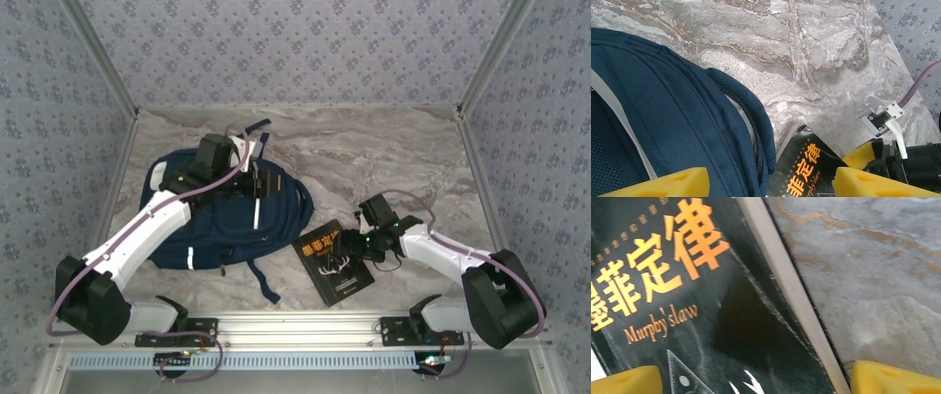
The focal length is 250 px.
- If I wanted my jaws lined up with the black book @ (677, 288), how far would I slide sideways, in metres?
- Left: 0.038 m
- you need to point at the black book @ (677, 288) - up or down in your camera picture?
- Up
- Along the direction of approach, how far does the black book @ (677, 288) lie ahead of the tips, in metres?
- 0.037 m
